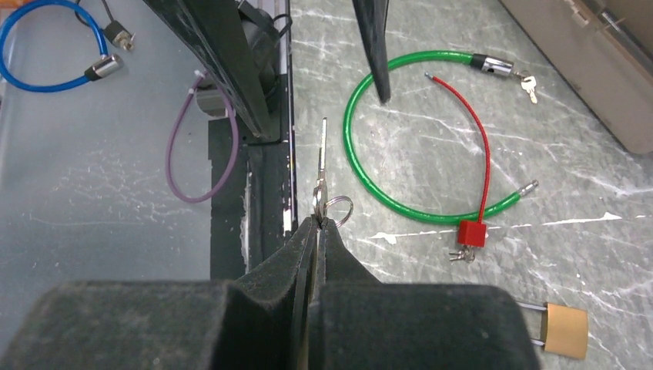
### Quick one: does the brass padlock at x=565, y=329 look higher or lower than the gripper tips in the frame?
lower

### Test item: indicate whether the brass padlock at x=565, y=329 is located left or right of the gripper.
right

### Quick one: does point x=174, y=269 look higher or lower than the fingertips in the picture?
lower

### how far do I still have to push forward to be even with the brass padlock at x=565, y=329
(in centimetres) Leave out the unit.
4.2

